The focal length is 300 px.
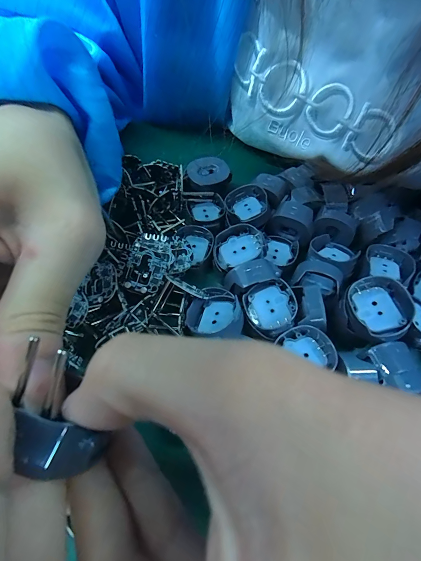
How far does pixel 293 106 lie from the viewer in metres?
0.191

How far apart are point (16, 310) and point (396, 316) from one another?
14.4 cm

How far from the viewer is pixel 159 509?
0.071 meters

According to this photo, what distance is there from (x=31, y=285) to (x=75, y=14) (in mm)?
198

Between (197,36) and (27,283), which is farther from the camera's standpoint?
(197,36)

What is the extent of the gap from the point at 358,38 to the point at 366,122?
39 millimetres

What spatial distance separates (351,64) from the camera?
16.6cm

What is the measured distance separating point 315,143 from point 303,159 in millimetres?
12

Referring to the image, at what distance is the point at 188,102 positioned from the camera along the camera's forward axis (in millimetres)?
231

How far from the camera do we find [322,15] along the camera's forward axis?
0.156 meters

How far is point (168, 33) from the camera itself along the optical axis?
0.187m

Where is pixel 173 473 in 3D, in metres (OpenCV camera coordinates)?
(-0.010, 0.051, 0.077)

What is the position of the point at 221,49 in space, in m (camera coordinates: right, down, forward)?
(0.006, -0.140, 0.185)

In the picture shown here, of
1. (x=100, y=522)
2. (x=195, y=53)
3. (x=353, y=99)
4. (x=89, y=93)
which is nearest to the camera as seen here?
(x=100, y=522)

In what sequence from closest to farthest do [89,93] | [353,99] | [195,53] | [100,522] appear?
[100,522] < [89,93] < [353,99] < [195,53]

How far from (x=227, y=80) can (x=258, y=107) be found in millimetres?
27

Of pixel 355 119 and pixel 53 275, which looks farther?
pixel 355 119

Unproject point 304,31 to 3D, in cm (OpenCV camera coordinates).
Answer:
(5.0, -13.4, 16.5)

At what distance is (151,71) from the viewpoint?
0.696 ft

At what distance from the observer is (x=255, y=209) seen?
7.14 inches

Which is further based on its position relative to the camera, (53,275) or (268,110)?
(268,110)

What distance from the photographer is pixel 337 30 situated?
0.159 meters

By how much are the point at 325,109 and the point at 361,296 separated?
118 mm
